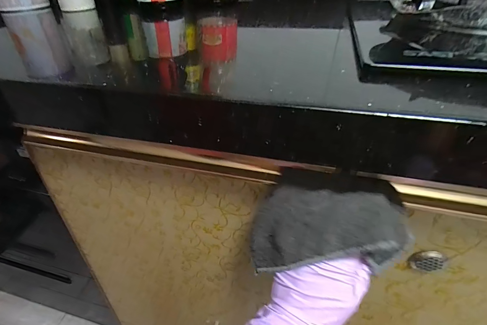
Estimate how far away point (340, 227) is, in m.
0.244
